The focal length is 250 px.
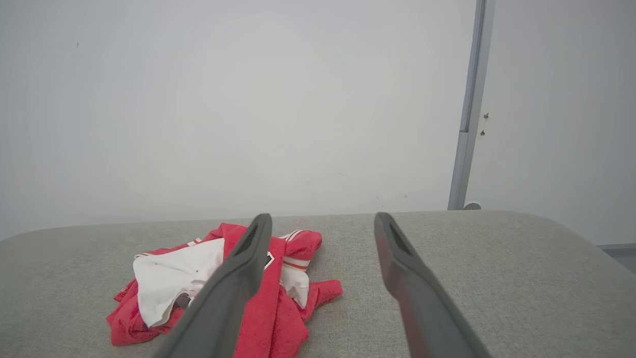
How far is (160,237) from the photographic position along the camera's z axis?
0.422 m

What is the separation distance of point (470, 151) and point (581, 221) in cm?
37.9

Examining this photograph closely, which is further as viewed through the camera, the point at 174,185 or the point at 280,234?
the point at 174,185

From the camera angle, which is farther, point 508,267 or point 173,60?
point 173,60

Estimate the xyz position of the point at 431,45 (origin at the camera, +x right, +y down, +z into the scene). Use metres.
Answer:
(0.206, -0.242, 0.452)

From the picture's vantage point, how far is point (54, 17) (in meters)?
0.433

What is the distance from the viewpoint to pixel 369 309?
244mm

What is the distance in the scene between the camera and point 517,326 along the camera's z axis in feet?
0.708

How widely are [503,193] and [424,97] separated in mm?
309

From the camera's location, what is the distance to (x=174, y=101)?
490 millimetres

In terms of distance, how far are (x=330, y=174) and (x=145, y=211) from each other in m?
0.440

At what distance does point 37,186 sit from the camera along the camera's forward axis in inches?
22.14

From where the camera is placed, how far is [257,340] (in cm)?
17.8

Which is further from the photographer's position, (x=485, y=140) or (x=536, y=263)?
(x=485, y=140)

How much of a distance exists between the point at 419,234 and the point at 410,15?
14.78 inches

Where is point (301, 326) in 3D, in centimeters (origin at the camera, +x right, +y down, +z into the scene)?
(-1.3, 11.6, 19.8)

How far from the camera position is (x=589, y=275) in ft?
0.858

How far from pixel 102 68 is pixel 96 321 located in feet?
1.507

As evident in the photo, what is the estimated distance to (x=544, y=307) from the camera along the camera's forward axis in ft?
0.757

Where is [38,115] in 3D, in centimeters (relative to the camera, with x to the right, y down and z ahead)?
(-60.0, -13.6, 50.5)

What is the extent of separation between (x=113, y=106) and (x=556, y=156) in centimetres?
95.8
